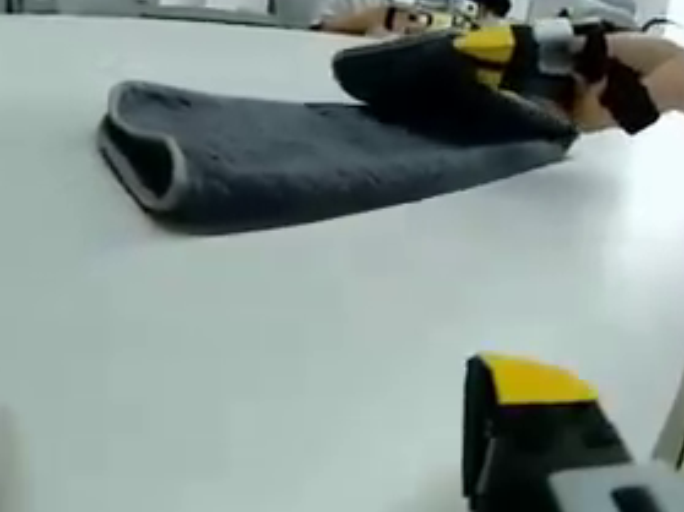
In this image, the depth of point (557, 456) is roughly 83 mm.
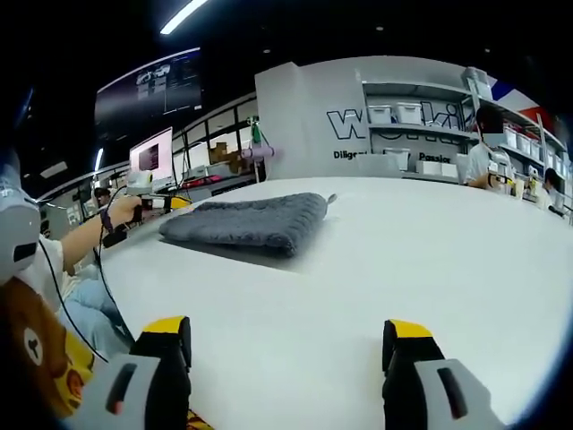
In this image, the depth of point (395, 95) is roughly 1770 mm.
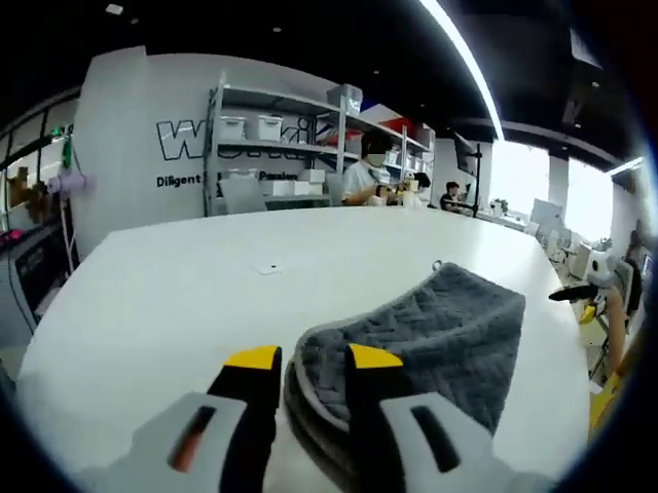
In this image, the depth of point (170, 189) is roughly 1902 mm.
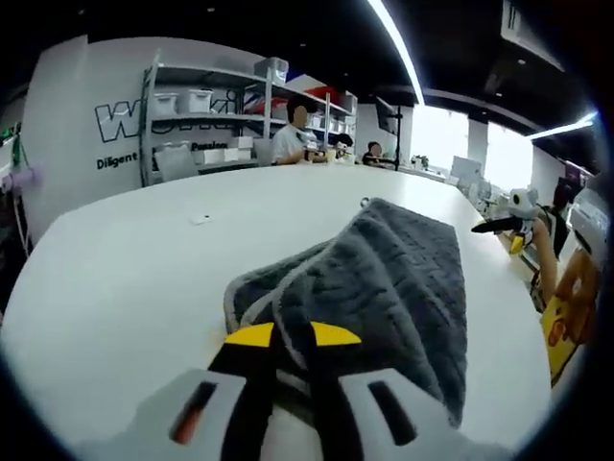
In this image, the depth of point (156, 247) is roughly 244 mm.
